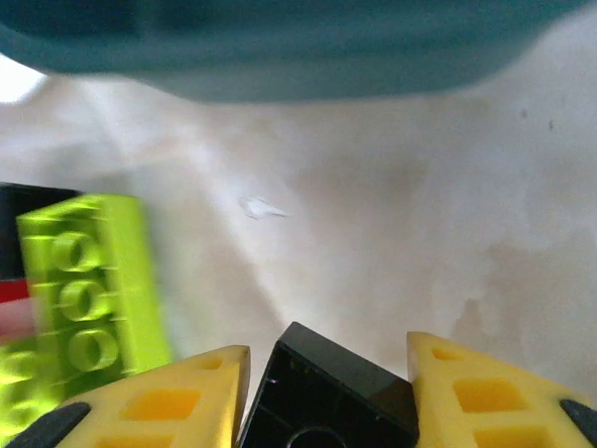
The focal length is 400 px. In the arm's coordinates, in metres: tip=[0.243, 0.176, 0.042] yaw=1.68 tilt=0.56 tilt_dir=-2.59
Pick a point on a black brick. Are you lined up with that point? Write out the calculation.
Black brick: pixel (323, 377)
Going straight down, the gripper lands at: (315, 360)
Gap right in the picture ≈ 0.006 m
Gap up in the picture ≈ 0.003 m
Picture right, in the arm's axes = (cos(yaw), sin(yaw)) = (cos(1.68), sin(1.68)) = (-0.109, 0.994)
Picture up, in the arm's axes = (-sin(yaw), cos(yaw)) = (-0.994, -0.109)
Move = gap right × picture right + gap up × picture up = 0.006 × (-0.109, 0.994) + 0.003 × (-0.994, -0.109) = (-0.004, 0.006) m
New position = tip + move = (0.243, 0.176) + (-0.004, 0.006) = (0.239, 0.182) m
Length of the move = √((-0.004)² + 0.006²) = 0.007 m
Lined up (within 0.02 m)? 0.007 < 0.02, so yes
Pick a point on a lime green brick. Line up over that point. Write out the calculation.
Lime green brick: pixel (86, 287)
Going straight down, the gripper lands at: (315, 360)
Gap right in the picture ≈ -0.079 m
Gap up in the picture ≈ 0.013 m
Picture right, in the arm's axes = (cos(yaw), sin(yaw)) = (cos(1.68), sin(1.68)) = (-0.109, 0.994)
Picture up, in the arm's axes = (-sin(yaw), cos(yaw)) = (-0.994, -0.109)
Move = gap right × picture right + gap up × picture up = -0.079 × (-0.109, 0.994) + 0.013 × (-0.994, -0.109) = (-0.004, -0.080) m
New position = tip + move = (0.243, 0.176) + (-0.004, -0.080) = (0.239, 0.096) m
Length of the move = √((-0.004)² + (-0.080)²) = 0.080 m
Lined up to begin with (within 0.02 m)? 0.080 ≥ 0.02, so no
